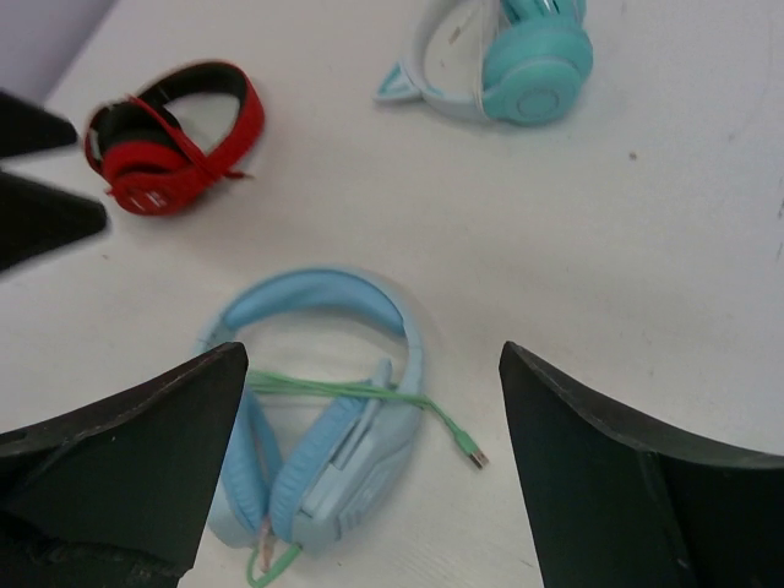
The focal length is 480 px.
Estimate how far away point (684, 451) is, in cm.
7.0
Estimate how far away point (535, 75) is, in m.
0.369
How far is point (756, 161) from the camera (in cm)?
37.0
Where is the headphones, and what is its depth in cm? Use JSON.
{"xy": [156, 170], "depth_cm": 44.8}
